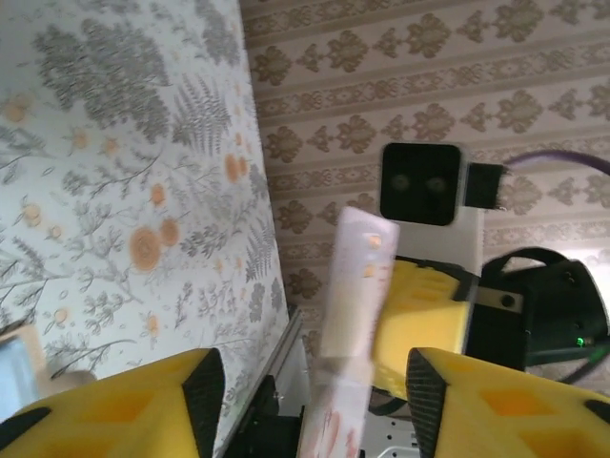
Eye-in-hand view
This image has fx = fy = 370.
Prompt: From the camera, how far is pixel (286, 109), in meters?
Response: 0.682

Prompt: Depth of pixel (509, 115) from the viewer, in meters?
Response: 0.608

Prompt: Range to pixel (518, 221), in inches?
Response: 25.5

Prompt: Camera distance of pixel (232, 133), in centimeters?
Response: 52.5

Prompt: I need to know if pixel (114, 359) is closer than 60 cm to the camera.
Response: yes

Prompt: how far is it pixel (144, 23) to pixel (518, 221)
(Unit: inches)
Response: 24.8

